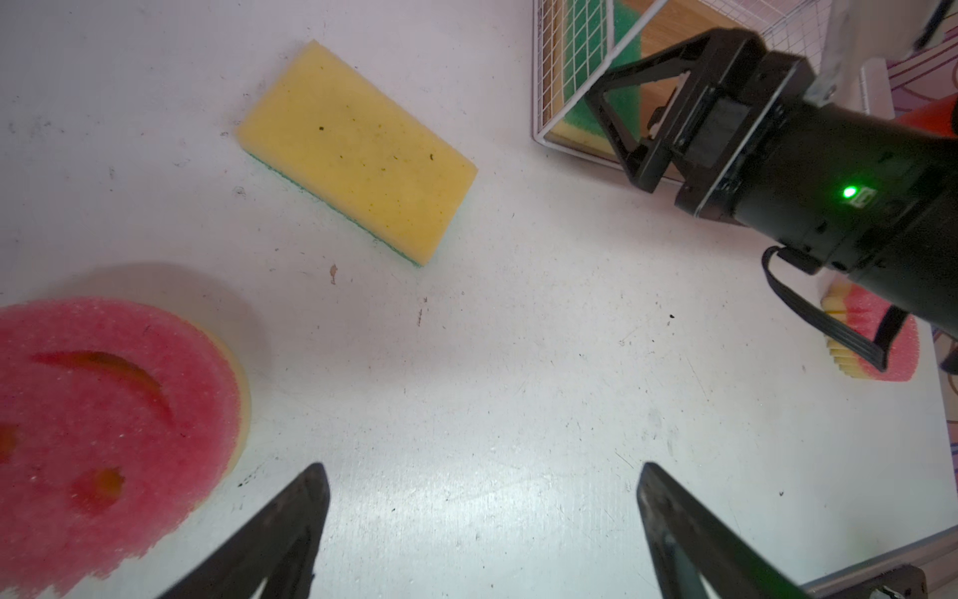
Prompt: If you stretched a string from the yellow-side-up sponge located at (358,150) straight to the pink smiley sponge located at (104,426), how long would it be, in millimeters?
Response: My estimate is 156 millimeters.

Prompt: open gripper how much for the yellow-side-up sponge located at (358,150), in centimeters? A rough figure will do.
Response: roughly 7 centimeters

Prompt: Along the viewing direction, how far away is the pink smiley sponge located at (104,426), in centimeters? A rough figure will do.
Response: 13 centimeters, roughly.

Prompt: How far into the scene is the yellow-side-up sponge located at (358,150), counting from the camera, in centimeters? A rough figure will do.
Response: Looks like 19 centimeters.

